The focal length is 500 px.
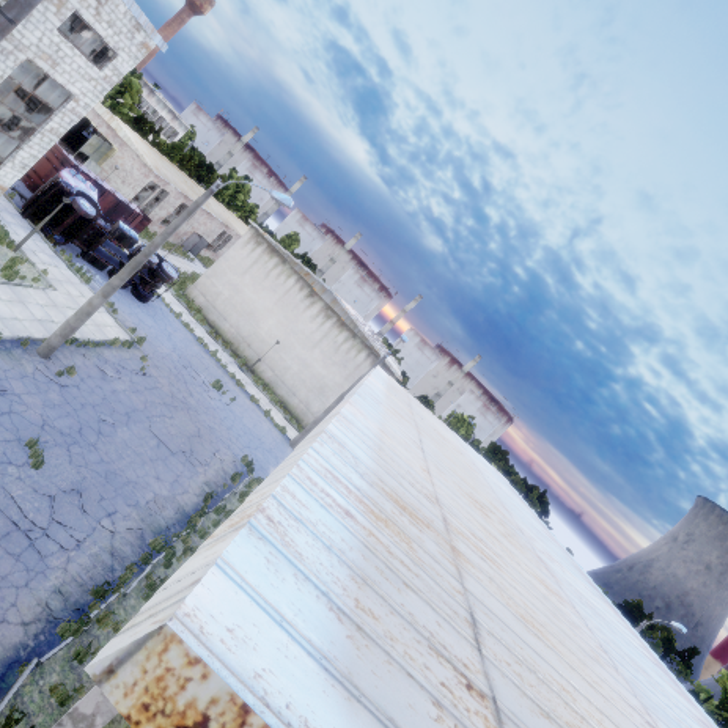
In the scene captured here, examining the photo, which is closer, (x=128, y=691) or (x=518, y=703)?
(x=128, y=691)

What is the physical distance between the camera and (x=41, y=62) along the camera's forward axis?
59.2ft

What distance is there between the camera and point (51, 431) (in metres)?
15.5

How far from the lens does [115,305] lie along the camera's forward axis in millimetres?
26887

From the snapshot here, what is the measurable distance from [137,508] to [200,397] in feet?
37.4

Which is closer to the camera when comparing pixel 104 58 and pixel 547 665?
pixel 547 665

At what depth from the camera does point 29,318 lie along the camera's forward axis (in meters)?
19.0

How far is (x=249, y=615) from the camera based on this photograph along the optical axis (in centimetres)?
190

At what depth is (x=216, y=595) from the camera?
6.09 ft

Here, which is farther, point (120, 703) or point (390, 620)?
point (390, 620)

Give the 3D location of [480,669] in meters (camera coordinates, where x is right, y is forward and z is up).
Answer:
(0.67, 3.09, -1.74)

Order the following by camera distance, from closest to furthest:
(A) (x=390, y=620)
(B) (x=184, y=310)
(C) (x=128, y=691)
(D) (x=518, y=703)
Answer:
1. (C) (x=128, y=691)
2. (A) (x=390, y=620)
3. (D) (x=518, y=703)
4. (B) (x=184, y=310)

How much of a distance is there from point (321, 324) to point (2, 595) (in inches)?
1153

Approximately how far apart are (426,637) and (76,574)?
41.6ft

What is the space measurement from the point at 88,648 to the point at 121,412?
399 inches

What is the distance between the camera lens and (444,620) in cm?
329

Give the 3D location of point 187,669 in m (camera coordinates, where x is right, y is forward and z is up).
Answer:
(-0.53, 1.58, -0.90)

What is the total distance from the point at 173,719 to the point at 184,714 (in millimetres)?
37

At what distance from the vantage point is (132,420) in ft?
65.0

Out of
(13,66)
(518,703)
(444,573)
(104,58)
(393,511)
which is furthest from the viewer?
(104,58)

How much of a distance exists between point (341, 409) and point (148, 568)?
35.8 feet

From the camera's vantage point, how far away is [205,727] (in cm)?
158

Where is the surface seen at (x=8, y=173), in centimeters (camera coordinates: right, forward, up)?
(-1561, 2118, 840)
